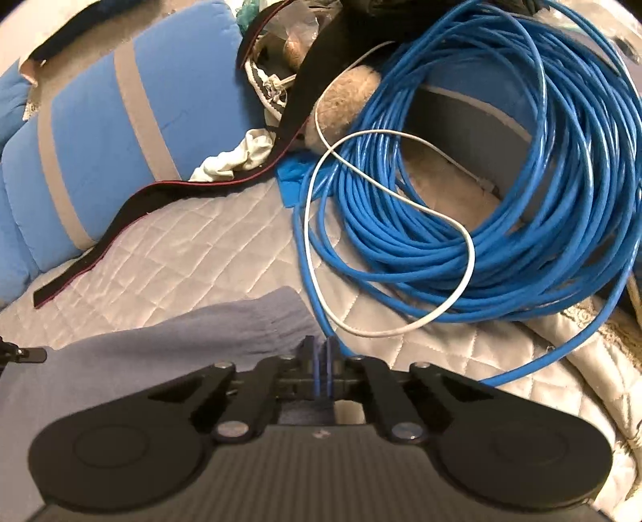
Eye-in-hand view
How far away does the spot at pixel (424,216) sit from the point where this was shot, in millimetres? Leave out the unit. 242
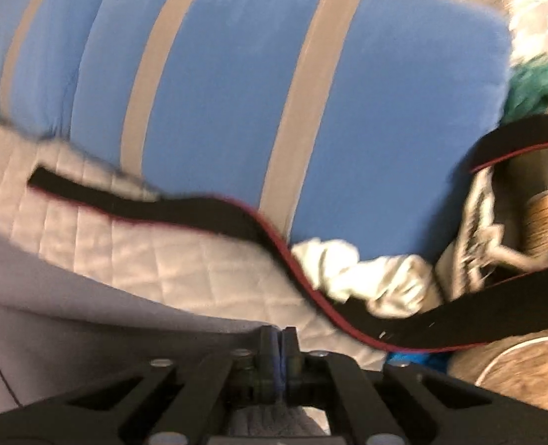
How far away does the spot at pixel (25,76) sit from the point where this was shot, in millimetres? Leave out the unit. 518
